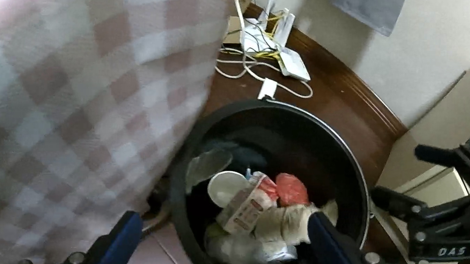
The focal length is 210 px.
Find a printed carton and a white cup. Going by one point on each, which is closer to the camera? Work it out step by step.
Printed carton: pixel (246, 210), depth: about 32.7 cm
White cup: pixel (225, 187), depth: about 37.4 cm
Comparison: 32.7 < 37.4
Closer to the camera: printed carton
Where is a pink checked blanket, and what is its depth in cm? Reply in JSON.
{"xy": [72, 74], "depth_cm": 5.8}
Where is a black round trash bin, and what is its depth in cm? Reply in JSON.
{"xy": [264, 107], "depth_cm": 25.5}
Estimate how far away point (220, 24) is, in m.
0.091
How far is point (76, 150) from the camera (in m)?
0.085
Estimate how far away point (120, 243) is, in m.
0.083
